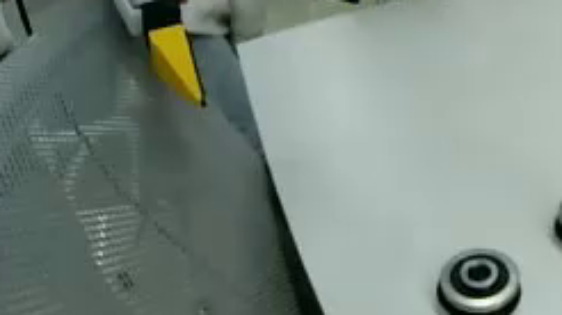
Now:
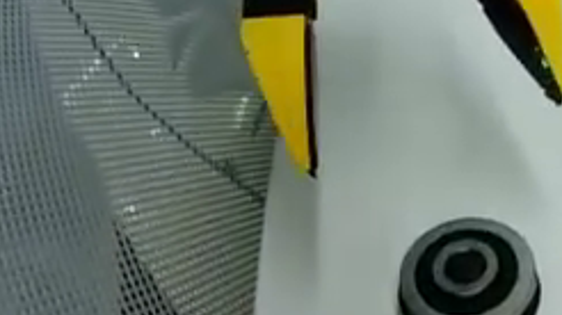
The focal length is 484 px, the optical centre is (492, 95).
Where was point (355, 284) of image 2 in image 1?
[401, 308]
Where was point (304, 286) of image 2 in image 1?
out of view
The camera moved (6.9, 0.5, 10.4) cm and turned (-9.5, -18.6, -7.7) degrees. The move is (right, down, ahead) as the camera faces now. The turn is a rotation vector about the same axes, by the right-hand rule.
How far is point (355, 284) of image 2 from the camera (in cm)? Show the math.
Same point in image 1: (401, 308)
Lens distortion: too large to triangulate
Depth by eye ≈ 15.6 cm
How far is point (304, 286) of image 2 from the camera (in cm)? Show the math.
Same point in image 1: out of view, so can't triangulate
Depth by eye ≈ 15.5 cm
